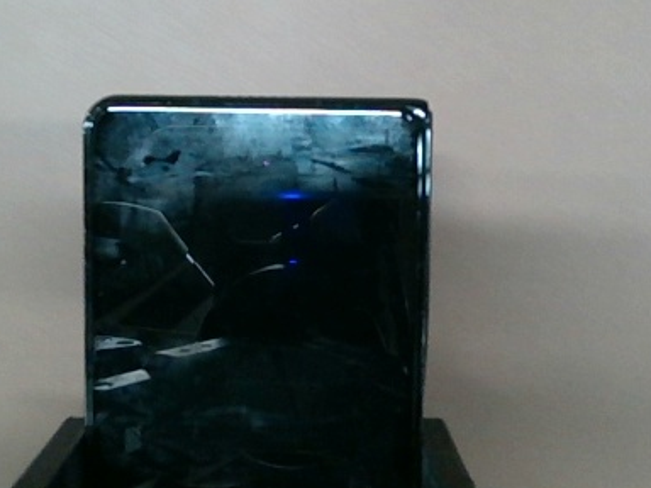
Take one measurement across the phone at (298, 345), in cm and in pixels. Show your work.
Physical size ≈ 6.7 cm
Edge pixels: (87, 345), (422, 345)
Size in pixels = 422 − 87 = 335 px
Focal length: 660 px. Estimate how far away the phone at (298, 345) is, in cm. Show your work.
Distance from the camera = focal length × physical size / size in pixels = 660 × 6.7 / 335 = 13.2 cm
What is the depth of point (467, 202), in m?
0.206
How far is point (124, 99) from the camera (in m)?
0.128
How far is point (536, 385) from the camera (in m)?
0.215
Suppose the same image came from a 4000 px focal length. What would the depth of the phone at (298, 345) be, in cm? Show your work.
Distance from the camera = focal length × physical size / size in pixels = 4000 × 6.7 / 335 = 80.0 cm
